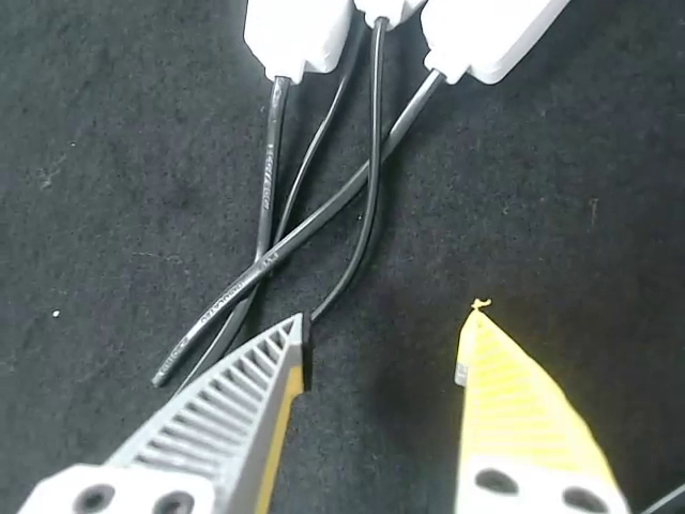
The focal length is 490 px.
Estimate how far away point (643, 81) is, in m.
0.138
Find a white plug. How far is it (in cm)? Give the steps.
Pixel: (295, 36)
Edge pixels: (245, 41), (345, 41)
Size in pixels = 345 - 245 = 100 px
Actual size ~ 3.1 cm
Depth = focal length * actual size / size in pixels = 490 * 3.1 / 100 = 15.2 cm
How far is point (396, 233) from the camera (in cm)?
14.8
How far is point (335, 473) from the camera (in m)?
0.142
